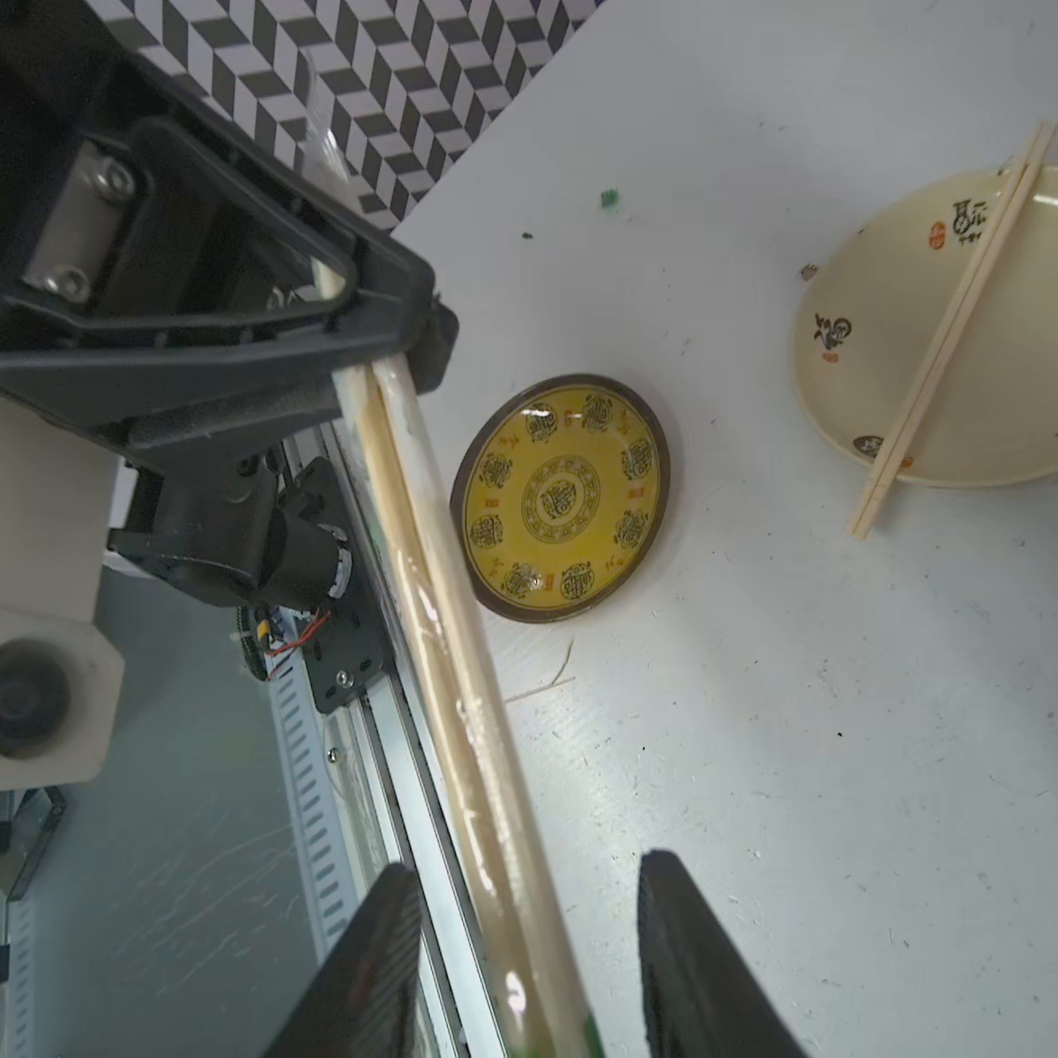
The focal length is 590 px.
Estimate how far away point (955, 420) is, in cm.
28.2
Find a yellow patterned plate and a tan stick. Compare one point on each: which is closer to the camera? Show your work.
Yellow patterned plate: at (562, 487), depth ≈ 37.0 cm
Tan stick: at (1025, 170), depth ≈ 29.0 cm
Comparison: 29.0 < 37.0
Answer: tan stick
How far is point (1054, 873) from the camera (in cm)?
22.2
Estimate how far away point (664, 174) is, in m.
0.412
